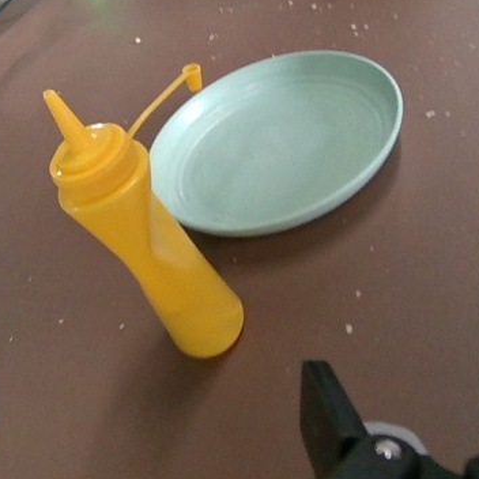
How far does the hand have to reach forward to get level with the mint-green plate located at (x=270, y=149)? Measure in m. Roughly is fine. 0.25 metres.
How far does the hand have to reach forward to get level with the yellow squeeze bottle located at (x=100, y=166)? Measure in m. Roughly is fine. 0.07 metres.
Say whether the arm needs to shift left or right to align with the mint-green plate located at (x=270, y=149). Right.
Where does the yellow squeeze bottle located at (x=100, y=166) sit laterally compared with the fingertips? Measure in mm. 26 millimetres to the left.
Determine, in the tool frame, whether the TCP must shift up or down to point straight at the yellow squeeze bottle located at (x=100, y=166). Up.
